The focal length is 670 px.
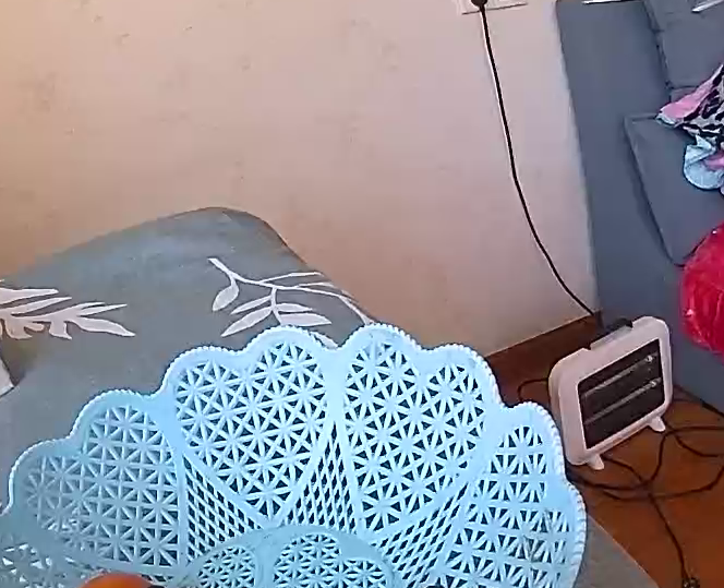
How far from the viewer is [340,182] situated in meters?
1.347

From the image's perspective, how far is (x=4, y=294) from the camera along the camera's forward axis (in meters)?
0.568

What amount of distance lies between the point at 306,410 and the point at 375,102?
3.785 feet

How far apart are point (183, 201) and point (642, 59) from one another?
1.046 metres

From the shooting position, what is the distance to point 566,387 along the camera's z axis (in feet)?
3.993

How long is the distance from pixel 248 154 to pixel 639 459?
0.979m

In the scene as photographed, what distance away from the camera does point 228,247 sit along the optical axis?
56.9 cm

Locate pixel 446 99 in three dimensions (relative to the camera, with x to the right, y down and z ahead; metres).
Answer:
(0.182, -0.416, 1.380)

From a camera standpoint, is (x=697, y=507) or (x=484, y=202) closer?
(x=697, y=507)

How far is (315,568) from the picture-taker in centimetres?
22.3

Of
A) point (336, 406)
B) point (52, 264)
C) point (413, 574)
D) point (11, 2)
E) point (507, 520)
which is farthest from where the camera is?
point (11, 2)

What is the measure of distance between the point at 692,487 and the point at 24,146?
4.605ft

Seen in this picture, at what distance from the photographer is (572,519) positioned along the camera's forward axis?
0.503ft

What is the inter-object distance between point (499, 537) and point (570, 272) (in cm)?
152.1

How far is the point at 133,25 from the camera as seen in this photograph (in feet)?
3.644

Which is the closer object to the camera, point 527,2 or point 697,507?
point 697,507

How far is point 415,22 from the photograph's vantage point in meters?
1.310

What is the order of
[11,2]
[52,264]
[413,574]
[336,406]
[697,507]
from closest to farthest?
[413,574]
[336,406]
[52,264]
[11,2]
[697,507]

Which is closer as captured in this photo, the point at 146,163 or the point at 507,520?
the point at 507,520

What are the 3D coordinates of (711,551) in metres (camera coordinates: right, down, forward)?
(0.635, 0.416, 1.012)

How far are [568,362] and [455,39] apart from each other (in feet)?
2.299

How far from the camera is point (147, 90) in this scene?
115.4 cm

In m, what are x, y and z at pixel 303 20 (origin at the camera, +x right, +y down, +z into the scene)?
(-0.099, -0.537, 1.227)
